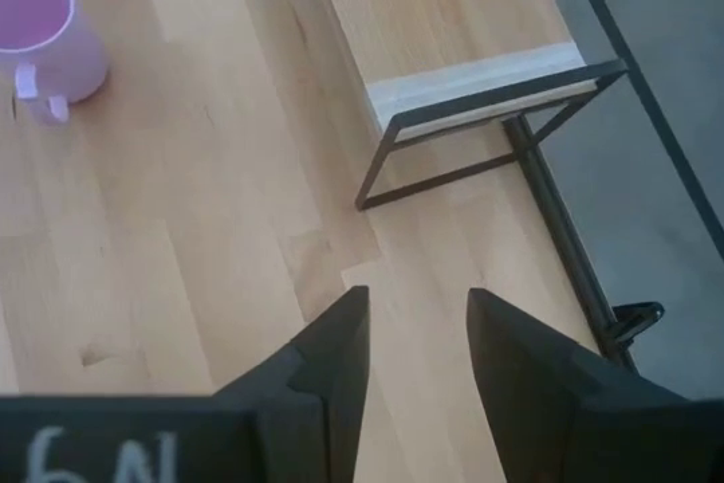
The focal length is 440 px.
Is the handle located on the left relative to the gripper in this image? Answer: yes
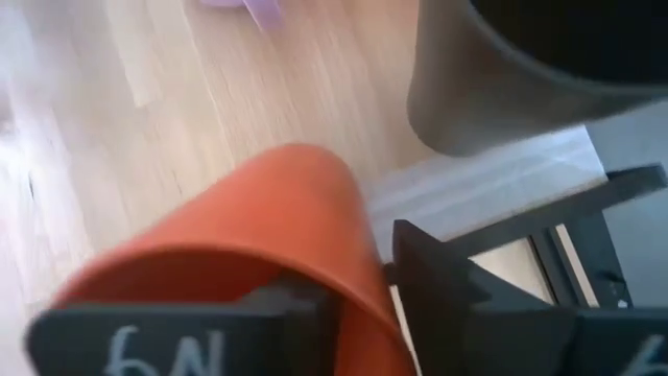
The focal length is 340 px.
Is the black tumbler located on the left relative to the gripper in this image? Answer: no
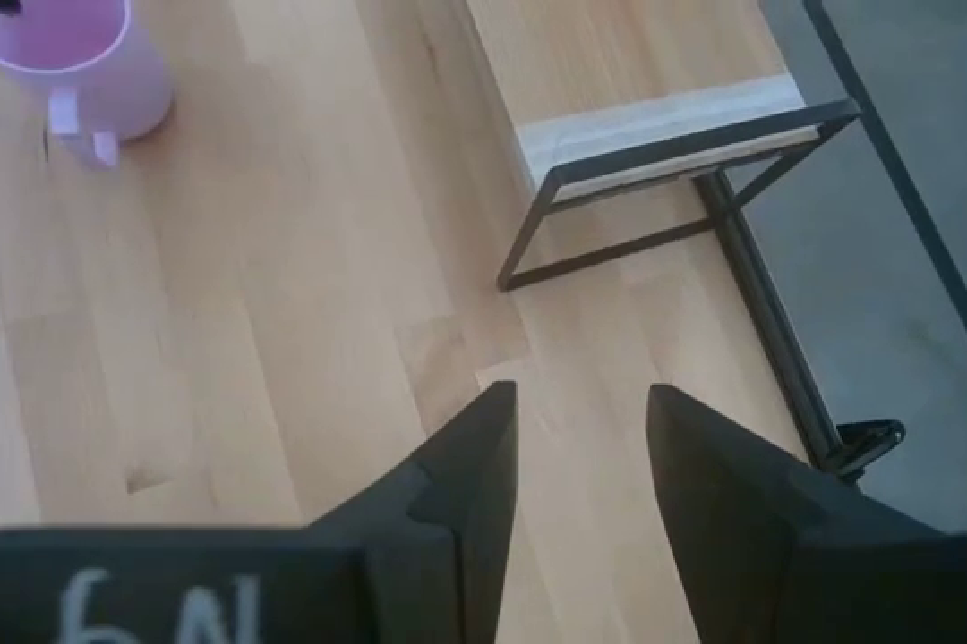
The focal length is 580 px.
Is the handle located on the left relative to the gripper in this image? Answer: yes
